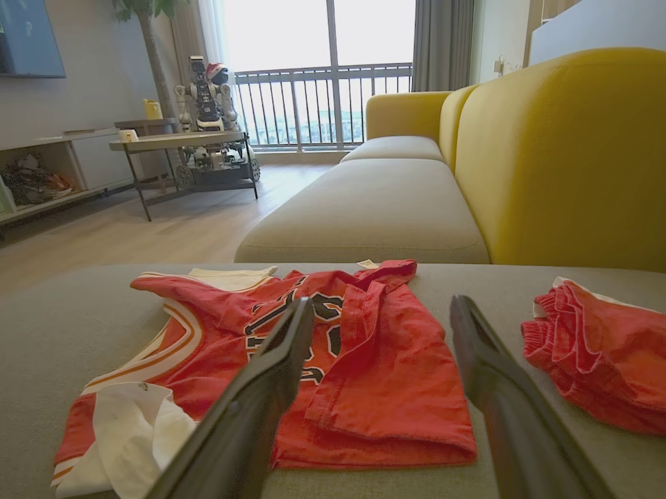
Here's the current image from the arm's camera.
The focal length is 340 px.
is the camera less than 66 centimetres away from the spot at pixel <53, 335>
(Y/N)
Y.
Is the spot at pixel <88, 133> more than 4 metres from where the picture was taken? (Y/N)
N.
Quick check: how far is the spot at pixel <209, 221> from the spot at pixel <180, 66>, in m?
2.649 metres.
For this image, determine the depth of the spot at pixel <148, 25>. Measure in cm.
322.1 centimetres.
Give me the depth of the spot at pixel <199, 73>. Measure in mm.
2894 millimetres.
